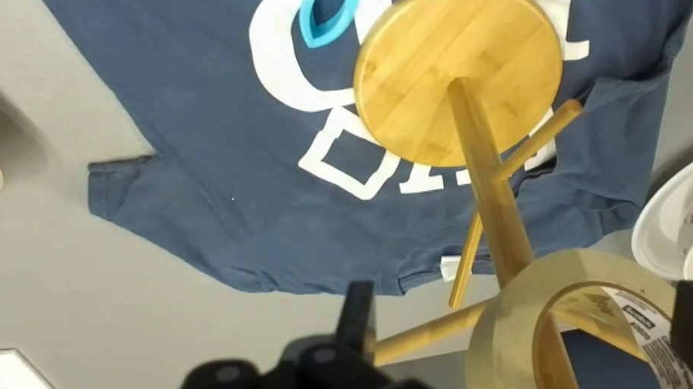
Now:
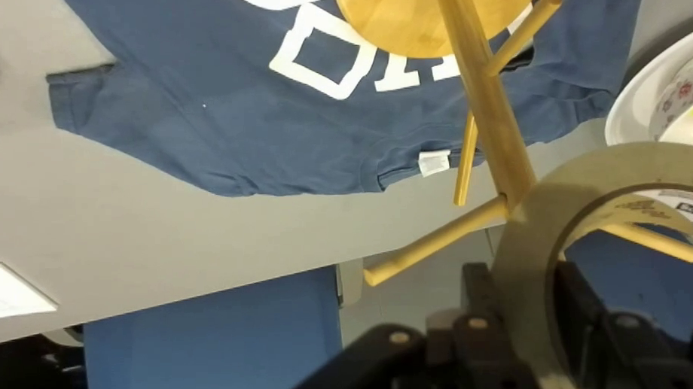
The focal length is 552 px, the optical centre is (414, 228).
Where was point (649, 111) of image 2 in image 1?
[677, 224]
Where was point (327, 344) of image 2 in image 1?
out of view
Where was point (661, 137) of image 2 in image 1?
[690, 251]
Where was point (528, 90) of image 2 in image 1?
[552, 199]
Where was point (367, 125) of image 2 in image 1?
[390, 226]
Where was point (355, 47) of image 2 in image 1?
[382, 149]
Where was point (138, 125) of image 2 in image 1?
[167, 215]
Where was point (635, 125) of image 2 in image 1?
[662, 238]
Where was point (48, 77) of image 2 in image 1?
[90, 165]
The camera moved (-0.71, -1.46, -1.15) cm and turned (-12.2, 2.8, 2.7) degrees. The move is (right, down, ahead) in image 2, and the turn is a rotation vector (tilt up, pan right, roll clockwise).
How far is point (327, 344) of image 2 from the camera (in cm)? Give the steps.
Match in image 1: out of view, so can't triangulate
Depth ≈ 104.6 cm
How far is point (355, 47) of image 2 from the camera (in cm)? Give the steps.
Match in image 1: (382, 149)
Lens distortion: small
With the camera's turn undone = (382, 149) rotated by (12.2, -2.8, -2.7) degrees = (345, 25)
Disparity in y = 25 - 47 = -22 px
Pixels from centre = 25 - 228 = -203 px
Depth = (focal length * move down - pixels from centre * move ahead) / disparity = (552 * (-1.46) - (-203) * (-1.15)) / (-22) = (-805.92 - 233.45) / (-22) = -1039.37 / (-22) = 47.2 cm
